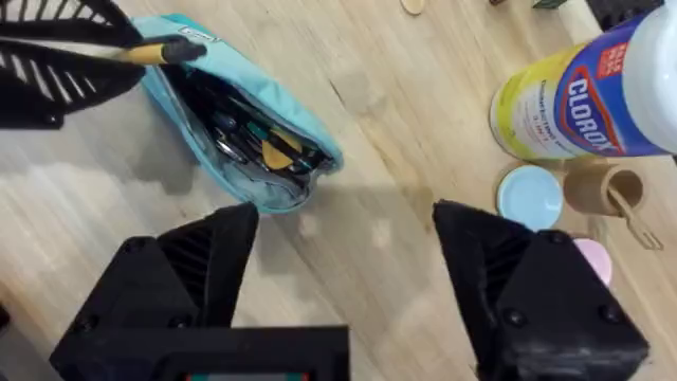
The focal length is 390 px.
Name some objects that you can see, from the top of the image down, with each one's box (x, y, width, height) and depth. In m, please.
1. Clorox disinfecting wipes container: [490, 0, 187, 160], 0.275 m
2. teal pencil case: [132, 15, 211, 198], 0.389 m
3. brown cup: [564, 164, 80, 53], 0.436 m
4. light blue round lid: [497, 165, 67, 66], 0.451 m
5. wooden spoon: [608, 186, 56, 65], 0.390 m
6. pink round lid: [574, 238, 38, 49], 0.464 m

